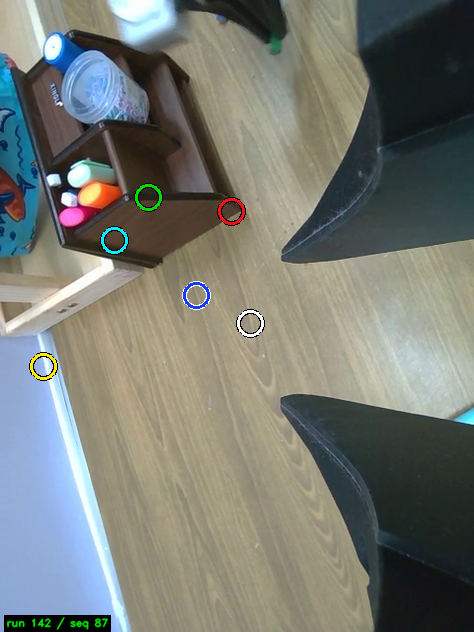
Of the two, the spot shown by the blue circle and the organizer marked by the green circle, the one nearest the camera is the organizer marked by the green circle.
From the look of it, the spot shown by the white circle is 16.6 in from the camera.
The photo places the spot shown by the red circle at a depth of 16.5 in.
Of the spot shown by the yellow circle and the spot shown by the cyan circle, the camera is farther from the spot shown by the yellow circle.
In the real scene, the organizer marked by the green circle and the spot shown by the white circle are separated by 6.6 in, point to point.
